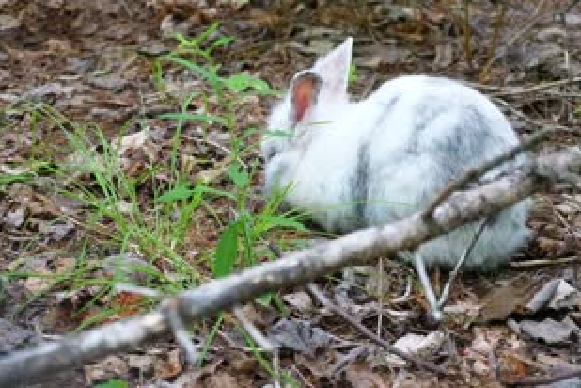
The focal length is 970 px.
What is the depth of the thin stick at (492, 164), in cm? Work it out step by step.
Edge pixels: (421, 213), (549, 127)
True size ≈ 38.9 cm
Size in pixels = √((549 - 421)² + (213 - 127)²) = 154 px
Depth = focal length × true size / size in pixels = 970 × 38.9 / 154 = 245.0 cm
